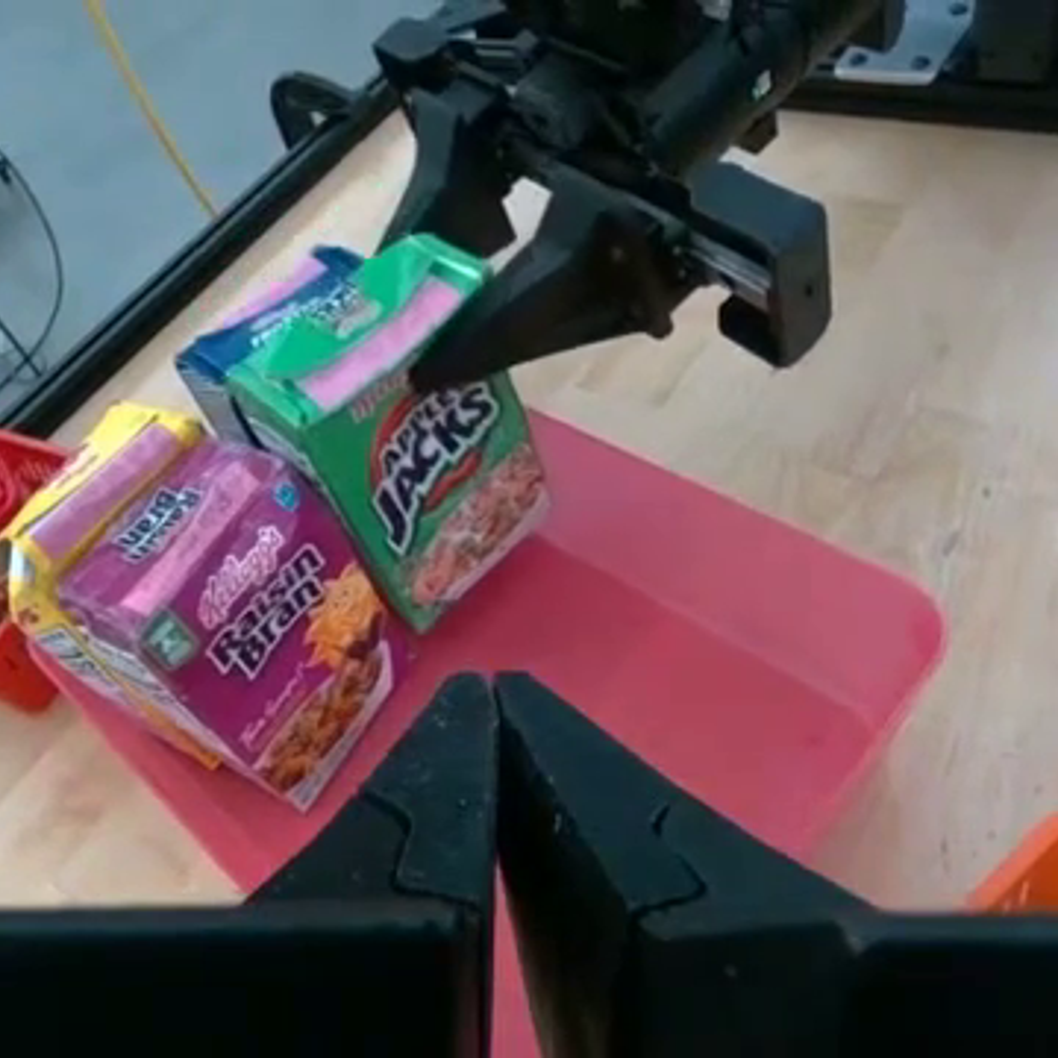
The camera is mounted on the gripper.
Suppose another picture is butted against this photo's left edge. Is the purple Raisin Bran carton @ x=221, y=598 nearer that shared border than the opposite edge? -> Yes.
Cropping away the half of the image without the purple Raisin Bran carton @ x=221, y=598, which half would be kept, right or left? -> Left.
